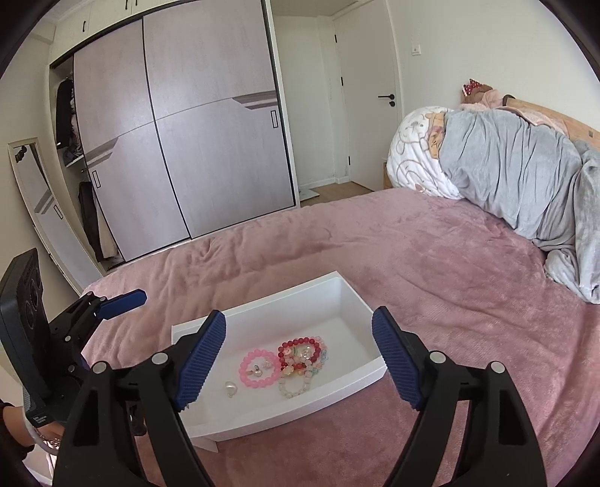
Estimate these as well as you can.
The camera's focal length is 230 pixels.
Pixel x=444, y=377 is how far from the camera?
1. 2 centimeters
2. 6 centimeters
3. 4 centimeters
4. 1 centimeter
2
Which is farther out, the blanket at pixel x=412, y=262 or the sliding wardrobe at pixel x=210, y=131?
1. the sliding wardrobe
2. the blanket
1
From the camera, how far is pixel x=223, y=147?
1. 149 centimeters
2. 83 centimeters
1
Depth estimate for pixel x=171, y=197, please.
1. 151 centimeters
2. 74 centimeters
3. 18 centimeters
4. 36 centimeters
1
